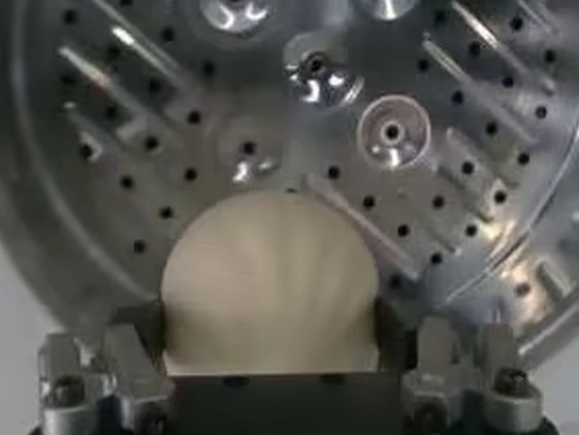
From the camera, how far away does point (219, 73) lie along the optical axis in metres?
0.32

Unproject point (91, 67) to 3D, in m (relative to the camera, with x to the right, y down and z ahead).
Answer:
(-0.094, -0.071, 0.315)

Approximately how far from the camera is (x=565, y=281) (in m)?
0.32

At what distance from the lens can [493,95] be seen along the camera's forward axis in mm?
337

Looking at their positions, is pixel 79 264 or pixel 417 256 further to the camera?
pixel 417 256

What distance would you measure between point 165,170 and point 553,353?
0.643ft

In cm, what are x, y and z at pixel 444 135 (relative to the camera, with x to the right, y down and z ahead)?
(7.6, -4.1, 34.0)

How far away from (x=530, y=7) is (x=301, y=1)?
11.3 cm

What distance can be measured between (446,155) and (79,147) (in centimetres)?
18.1

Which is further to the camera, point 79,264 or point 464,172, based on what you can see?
point 464,172

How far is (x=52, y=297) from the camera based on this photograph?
0.897 feet

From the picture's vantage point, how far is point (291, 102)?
32.8 cm

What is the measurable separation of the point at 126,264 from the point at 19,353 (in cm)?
22.1

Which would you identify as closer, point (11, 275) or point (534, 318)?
point (534, 318)

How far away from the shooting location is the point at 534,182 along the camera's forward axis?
1.138 ft

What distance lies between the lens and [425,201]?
349 millimetres

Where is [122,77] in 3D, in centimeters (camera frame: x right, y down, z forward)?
(-8.0, -6.7, 31.7)

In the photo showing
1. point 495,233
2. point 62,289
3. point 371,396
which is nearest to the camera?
point 371,396

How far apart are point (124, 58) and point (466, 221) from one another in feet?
0.62

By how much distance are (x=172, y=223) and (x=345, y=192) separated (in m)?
0.09

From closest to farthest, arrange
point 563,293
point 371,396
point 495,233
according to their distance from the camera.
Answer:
point 371,396, point 563,293, point 495,233

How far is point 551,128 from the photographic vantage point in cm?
34.3

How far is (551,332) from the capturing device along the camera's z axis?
0.30 meters
